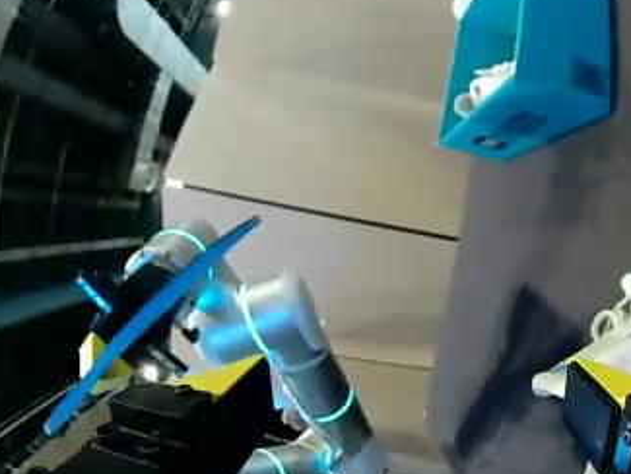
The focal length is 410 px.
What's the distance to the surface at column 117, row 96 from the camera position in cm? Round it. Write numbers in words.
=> Five hundred thirty-seven centimetres.
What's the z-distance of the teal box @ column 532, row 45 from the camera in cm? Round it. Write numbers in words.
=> Thirty-nine centimetres.
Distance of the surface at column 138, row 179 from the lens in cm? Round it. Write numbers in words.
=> Six hundred twenty-one centimetres.
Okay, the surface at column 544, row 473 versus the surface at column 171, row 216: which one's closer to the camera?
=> The surface at column 544, row 473.
